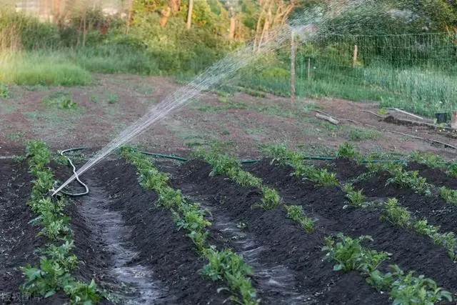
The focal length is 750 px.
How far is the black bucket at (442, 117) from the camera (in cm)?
1496.1
